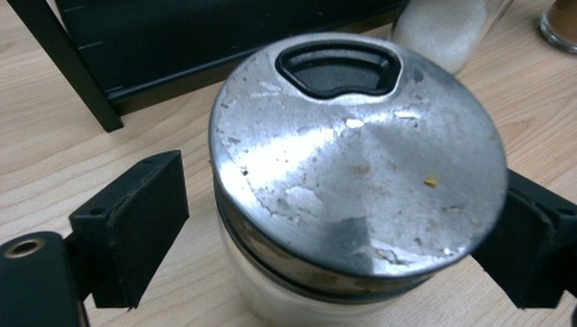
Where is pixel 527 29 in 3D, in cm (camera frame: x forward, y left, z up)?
(27.1, -22.3, 12.4)

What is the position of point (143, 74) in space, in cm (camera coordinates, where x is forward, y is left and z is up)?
(18.2, 8.9, 5.5)

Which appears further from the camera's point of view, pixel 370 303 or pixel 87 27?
pixel 87 27

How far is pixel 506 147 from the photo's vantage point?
194 mm

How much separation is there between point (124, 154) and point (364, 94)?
0.510ft

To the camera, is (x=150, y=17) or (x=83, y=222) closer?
(x=83, y=222)

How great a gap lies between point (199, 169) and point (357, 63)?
12.4cm

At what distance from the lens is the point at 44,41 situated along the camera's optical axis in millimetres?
122

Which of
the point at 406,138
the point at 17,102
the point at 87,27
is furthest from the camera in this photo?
the point at 87,27

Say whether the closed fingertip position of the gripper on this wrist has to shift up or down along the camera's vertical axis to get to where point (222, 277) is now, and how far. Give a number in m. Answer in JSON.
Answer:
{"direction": "down", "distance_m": 0.047}

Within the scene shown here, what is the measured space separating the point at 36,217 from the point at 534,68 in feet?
1.175

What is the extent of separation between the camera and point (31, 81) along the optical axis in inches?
7.53

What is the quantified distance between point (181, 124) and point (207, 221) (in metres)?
0.067

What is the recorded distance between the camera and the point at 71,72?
0.449 ft

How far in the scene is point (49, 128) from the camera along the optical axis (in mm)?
173

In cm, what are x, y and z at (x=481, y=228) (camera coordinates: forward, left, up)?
(4.5, -3.0, -1.0)

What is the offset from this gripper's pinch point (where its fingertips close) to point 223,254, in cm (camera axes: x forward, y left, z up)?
(3.1, 4.2, -3.8)

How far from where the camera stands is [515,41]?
259 millimetres

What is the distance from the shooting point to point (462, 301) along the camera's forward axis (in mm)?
140

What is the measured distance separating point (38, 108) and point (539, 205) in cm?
24.2

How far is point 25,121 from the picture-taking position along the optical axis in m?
0.174

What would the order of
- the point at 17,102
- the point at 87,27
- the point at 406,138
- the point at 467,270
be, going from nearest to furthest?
the point at 406,138, the point at 467,270, the point at 17,102, the point at 87,27

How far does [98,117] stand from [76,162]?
2.8cm

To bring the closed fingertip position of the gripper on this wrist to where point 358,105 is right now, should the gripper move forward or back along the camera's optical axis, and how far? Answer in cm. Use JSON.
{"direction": "back", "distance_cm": 5.8}

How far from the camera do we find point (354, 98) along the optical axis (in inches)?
2.19

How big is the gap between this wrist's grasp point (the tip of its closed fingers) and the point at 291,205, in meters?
0.069
